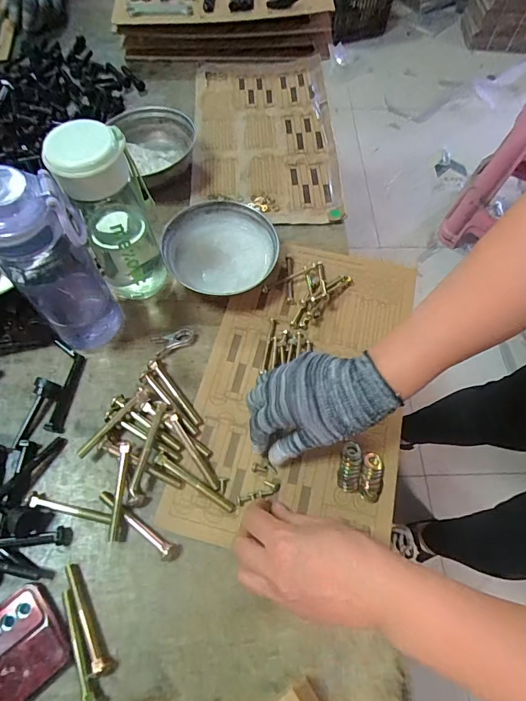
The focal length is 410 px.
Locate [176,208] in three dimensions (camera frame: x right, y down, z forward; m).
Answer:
(-0.131, -0.216, 0.618)

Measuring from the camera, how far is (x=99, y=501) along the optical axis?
42.4cm

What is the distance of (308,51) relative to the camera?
77.8 cm

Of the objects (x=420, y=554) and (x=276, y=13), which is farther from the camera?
(x=420, y=554)

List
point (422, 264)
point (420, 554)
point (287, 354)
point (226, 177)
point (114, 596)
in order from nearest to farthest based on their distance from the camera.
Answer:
point (114, 596) < point (287, 354) < point (226, 177) < point (420, 554) < point (422, 264)

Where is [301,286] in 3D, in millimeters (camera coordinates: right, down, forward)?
(51, -85, 540)

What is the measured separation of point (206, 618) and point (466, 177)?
1.945m

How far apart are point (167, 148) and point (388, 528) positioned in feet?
2.037

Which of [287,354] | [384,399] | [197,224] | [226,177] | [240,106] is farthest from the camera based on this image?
[240,106]

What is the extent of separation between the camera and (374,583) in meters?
0.303

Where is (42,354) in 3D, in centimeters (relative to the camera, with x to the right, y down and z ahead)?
(-27.0, 0.5, 50.0)

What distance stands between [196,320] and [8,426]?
0.246 metres

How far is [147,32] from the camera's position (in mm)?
770

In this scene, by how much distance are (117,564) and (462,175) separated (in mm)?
1962

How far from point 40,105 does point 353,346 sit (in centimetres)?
66.6

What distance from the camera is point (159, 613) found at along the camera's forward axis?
382mm

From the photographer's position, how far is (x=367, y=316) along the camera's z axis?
517mm

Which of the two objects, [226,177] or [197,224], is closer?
[197,224]

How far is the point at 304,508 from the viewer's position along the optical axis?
1.368 feet

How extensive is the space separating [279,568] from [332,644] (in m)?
0.115

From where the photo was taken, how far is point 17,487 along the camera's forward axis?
0.421 meters

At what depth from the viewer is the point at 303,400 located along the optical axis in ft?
1.194

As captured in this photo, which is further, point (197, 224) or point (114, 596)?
point (197, 224)
